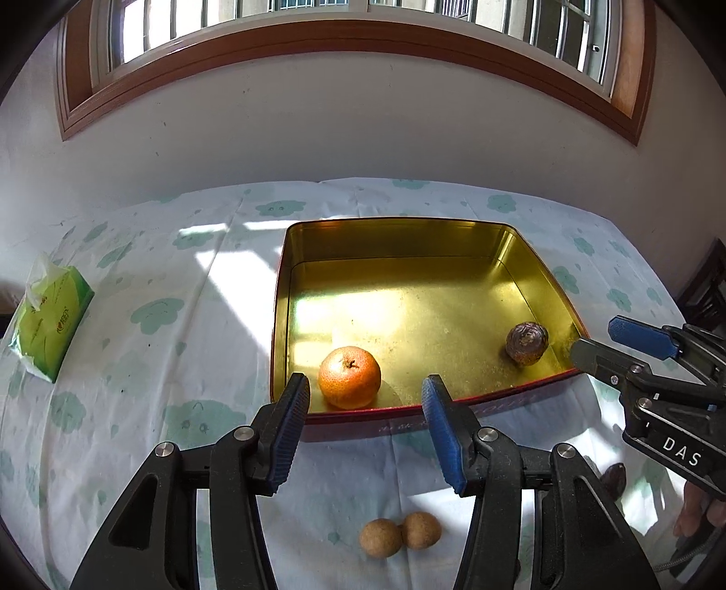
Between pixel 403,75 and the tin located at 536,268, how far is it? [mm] about 418 mm
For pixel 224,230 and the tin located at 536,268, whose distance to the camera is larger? pixel 224,230
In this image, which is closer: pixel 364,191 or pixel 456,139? pixel 364,191
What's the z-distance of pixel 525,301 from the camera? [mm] about 260 mm
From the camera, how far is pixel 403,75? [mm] about 373 mm
